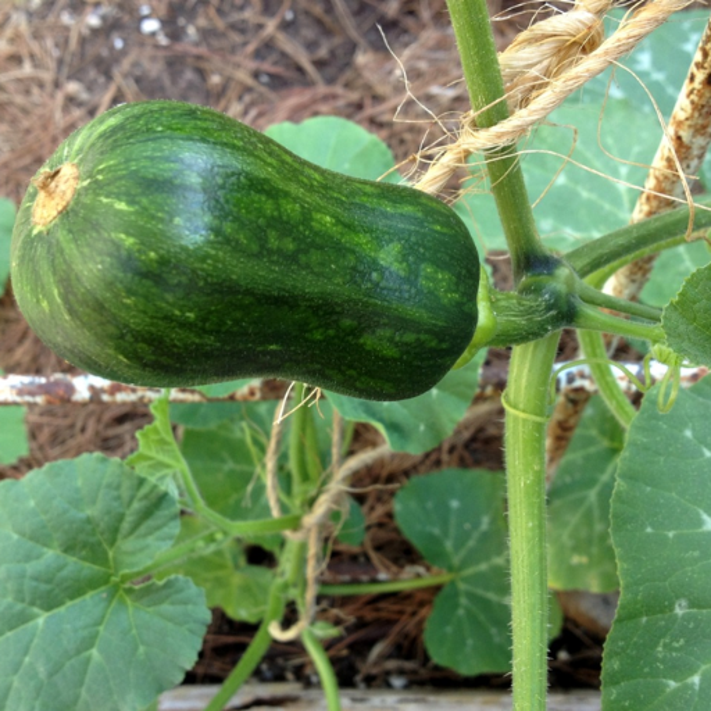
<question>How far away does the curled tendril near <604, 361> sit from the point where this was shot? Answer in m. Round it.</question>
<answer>approximately 0.43m</answer>
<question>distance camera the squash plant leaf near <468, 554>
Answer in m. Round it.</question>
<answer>approximately 0.66m</answer>
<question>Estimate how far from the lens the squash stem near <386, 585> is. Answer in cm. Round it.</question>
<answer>approximately 66cm</answer>
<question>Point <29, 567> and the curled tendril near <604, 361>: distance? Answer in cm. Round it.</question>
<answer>approximately 23cm</answer>
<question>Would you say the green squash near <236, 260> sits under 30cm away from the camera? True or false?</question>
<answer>false</answer>
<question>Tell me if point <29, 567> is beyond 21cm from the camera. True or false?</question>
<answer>true</answer>
